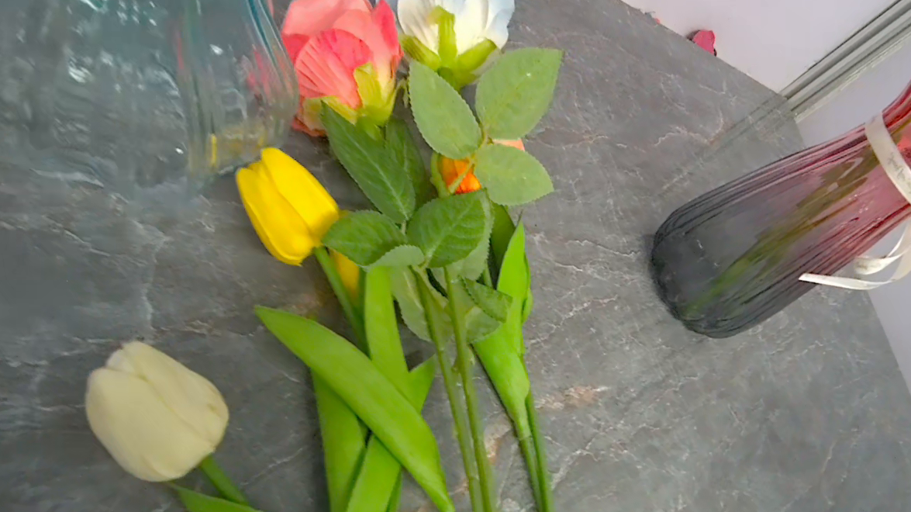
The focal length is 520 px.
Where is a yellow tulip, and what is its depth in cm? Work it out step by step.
Pixel: (288, 203)
Endpoints: (255, 229), (315, 177)
Size in the image = √((315 - 255)² + (229 - 177)²) = 79 px
Actual size ≈ 3.2 cm
Depth = focal length · actual size / size in the image = 520 · 3.2 / 79 = 21.1 cm
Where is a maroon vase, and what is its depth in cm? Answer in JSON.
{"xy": [788, 223], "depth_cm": 34.4}
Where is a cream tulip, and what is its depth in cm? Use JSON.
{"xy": [158, 413], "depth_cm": 16.9}
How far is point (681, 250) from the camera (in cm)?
38.9
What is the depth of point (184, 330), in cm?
21.2
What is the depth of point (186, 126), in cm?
18.1
